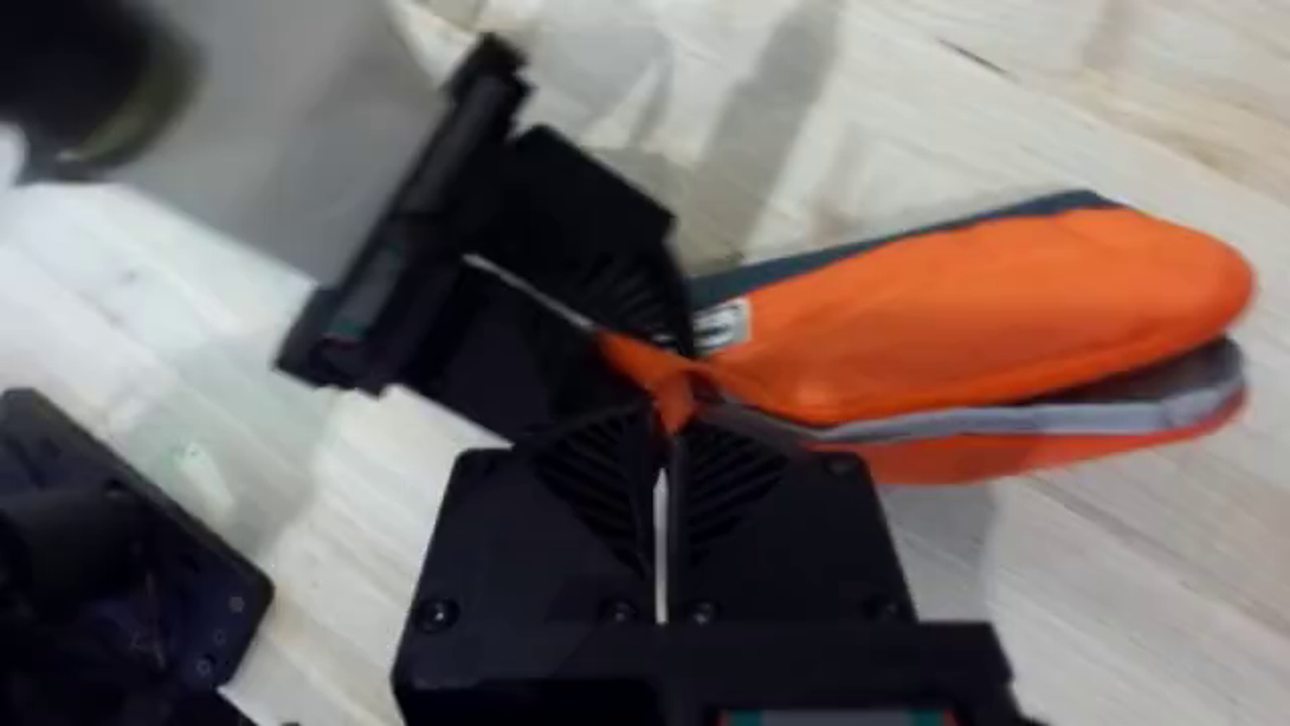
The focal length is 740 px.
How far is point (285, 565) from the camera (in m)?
0.38
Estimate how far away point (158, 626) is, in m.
0.39
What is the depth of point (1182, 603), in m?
0.28
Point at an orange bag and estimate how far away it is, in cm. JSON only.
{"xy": [934, 349], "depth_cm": 23.4}
